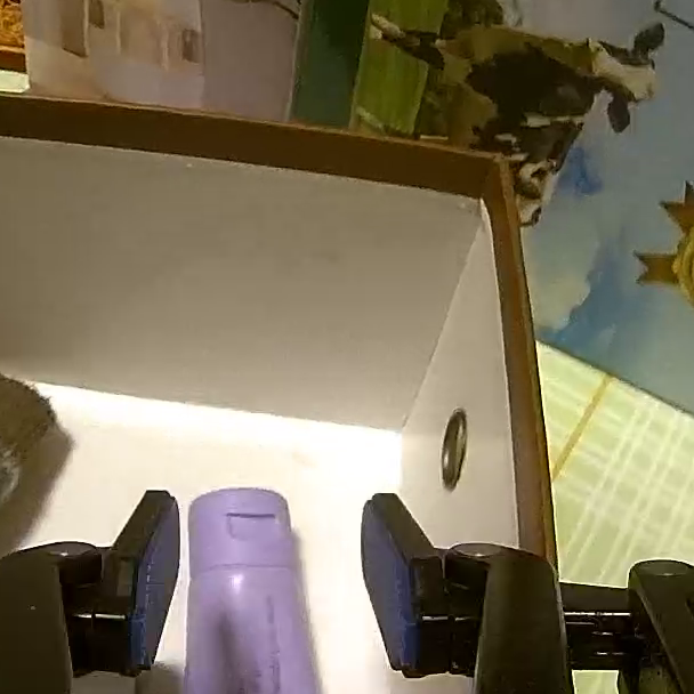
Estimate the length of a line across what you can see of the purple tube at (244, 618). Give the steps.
True size ≈ 3.2 cm
Endpoints: (187, 618), (307, 618)
Size in pixels = 307 − 187 = 120 px
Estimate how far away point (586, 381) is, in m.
0.302
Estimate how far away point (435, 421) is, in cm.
22.9
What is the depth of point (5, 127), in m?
0.198
